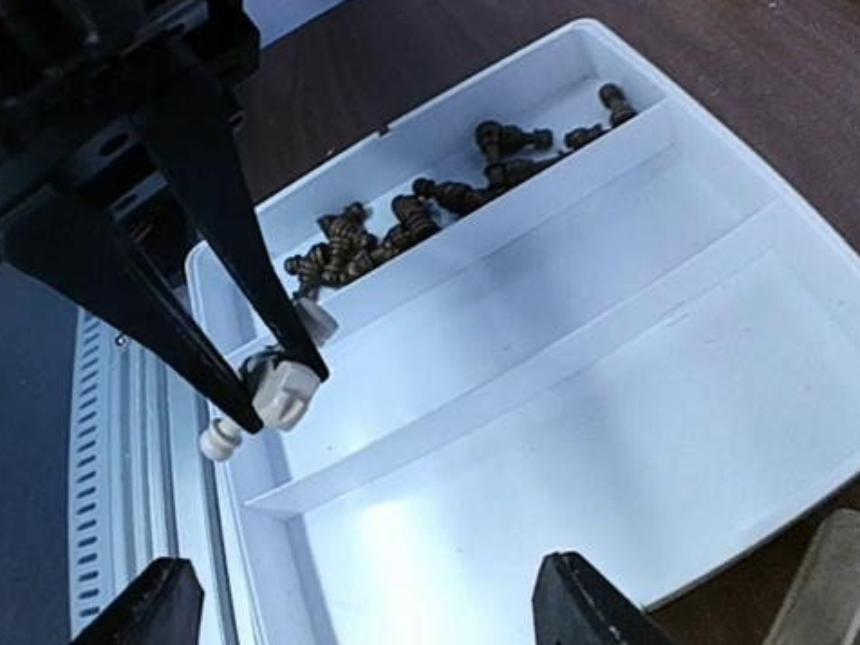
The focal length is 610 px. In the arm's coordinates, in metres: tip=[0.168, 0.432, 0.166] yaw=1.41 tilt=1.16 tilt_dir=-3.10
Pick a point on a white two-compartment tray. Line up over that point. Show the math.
White two-compartment tray: pixel (635, 360)
Going straight down, the gripper lands at: (536, 638)
Gap right in the image ≈ 0.058 m
Gap up in the image ≈ 0.104 m
Image right, in the arm's axes = (cos(yaw), sin(yaw)) = (cos(1.41), sin(1.41)) = (0.160, 0.987)
Image up, in the arm's axes = (-sin(yaw), cos(yaw)) = (-0.987, 0.160)
Move = gap right × image right + gap up × image up = 0.058 × (0.160, 0.987) + 0.104 × (-0.987, 0.160) = (-0.093, 0.074) m
Goal = tip + move = (0.168, 0.432) + (-0.093, 0.074) = (0.075, 0.506) m
Distance to move = √((-0.093)² + 0.074²) = 0.119 m
Lined up to begin with (within 0.02 m)? 0.119 ≥ 0.02, so no
